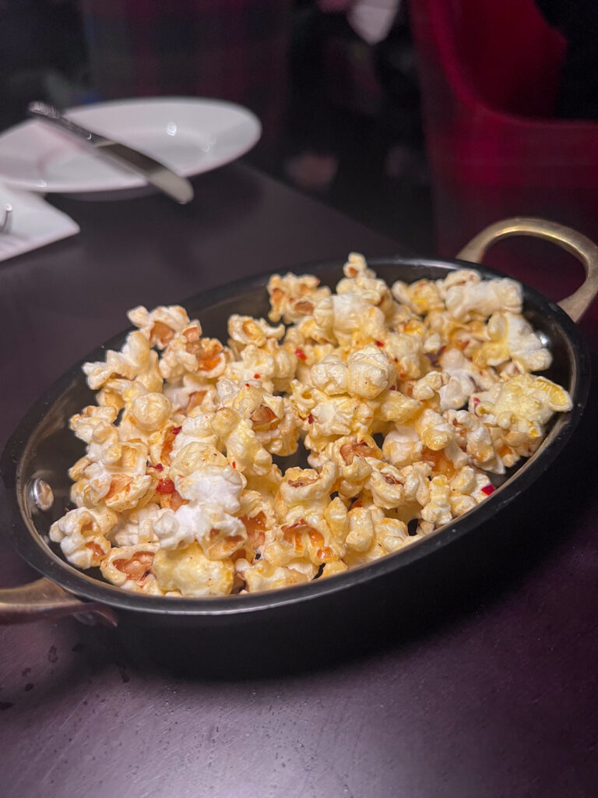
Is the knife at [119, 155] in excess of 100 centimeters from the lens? no
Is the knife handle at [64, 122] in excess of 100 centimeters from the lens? no
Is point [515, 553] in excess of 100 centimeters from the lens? no
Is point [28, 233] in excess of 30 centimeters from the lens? yes
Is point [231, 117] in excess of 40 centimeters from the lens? yes
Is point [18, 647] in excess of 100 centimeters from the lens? no
